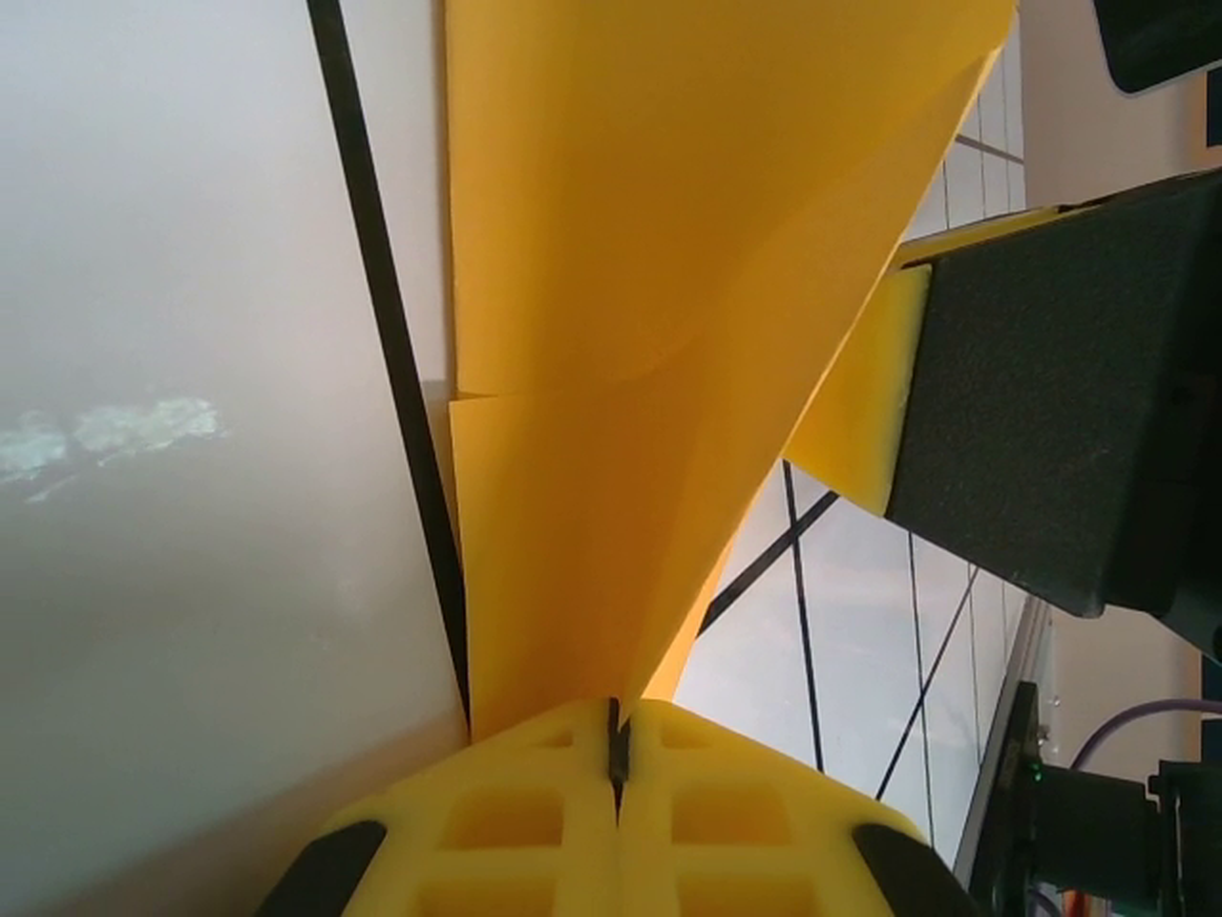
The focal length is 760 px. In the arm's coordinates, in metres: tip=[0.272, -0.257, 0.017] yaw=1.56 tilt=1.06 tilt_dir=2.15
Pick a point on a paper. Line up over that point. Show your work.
Paper: at (652, 325)
Spot straight below the gripper: (548, 723)
Gap right in the image ≈ -0.004 m
Gap up in the image ≈ 0.050 m
Image right, in the arm's axes = (cos(yaw), sin(yaw)) = (cos(1.56), sin(1.56)) = (0.011, 1.000)
Image up, in the arm's axes = (-sin(yaw), cos(yaw)) = (-1.000, 0.011)
Move = gap right × image right + gap up × image up = -0.004 × (0.011, 1.000) + 0.050 × (-1.000, 0.011) = (-0.050, -0.003) m
Goal = tip + move = (0.272, -0.257) + (-0.050, -0.003) = (0.222, -0.260) m
Distance to move = √((-0.050)² + (-0.003)²) = 0.050 m
Lined up before the move (within 0.02 m)? 0.050 ≥ 0.02, so no
